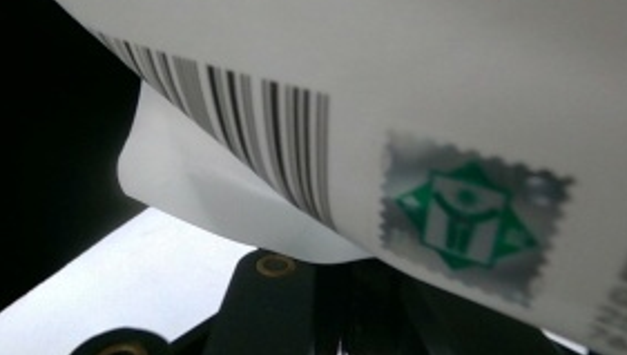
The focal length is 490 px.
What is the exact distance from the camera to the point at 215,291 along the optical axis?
0.255m

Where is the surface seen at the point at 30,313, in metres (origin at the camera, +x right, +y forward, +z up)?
(-0.185, 0.308, -0.089)

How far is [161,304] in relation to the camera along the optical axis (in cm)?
26.4

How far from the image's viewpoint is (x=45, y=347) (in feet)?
0.904

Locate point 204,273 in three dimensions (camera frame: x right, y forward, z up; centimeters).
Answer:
(-6.2, 27.0, -5.4)

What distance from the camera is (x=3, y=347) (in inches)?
11.48

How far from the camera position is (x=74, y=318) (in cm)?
28.7

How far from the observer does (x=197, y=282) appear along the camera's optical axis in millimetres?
267

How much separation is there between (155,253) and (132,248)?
25 mm

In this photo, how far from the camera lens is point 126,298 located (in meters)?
0.282

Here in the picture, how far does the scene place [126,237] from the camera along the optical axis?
1.096 ft

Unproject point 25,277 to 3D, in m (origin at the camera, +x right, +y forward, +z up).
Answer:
(-0.189, 0.310, -0.066)

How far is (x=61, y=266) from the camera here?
12.71 inches
